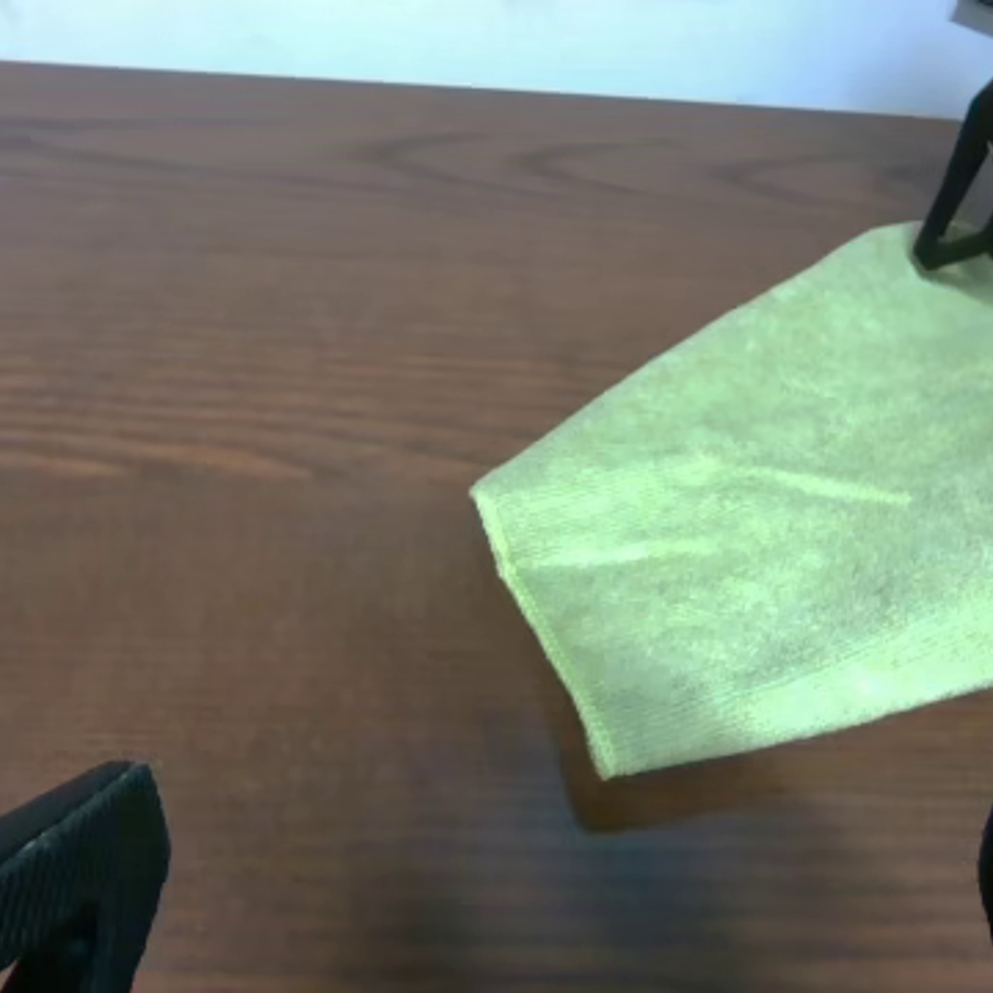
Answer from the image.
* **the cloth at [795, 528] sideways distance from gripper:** Right 8.0 cm.
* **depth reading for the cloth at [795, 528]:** 31.2 cm.
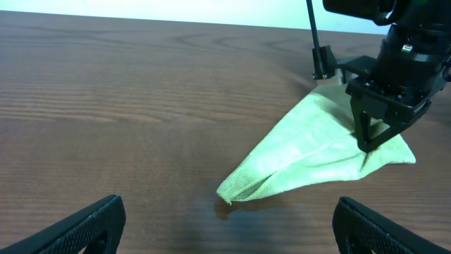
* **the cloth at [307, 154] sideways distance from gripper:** Right 9.6 cm.
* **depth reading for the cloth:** 27.1 cm.
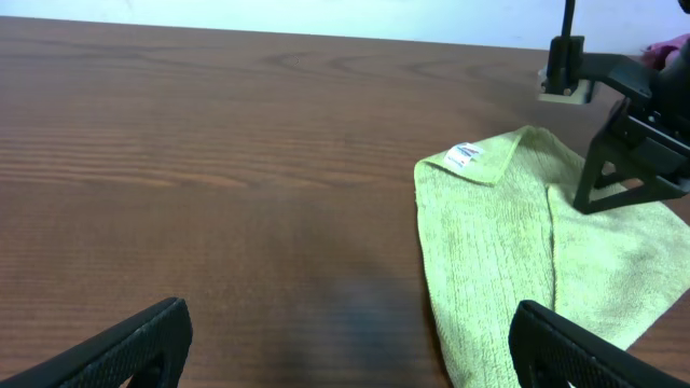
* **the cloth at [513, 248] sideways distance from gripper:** Right 14.0 cm.
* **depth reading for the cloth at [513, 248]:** 29.3 cm.
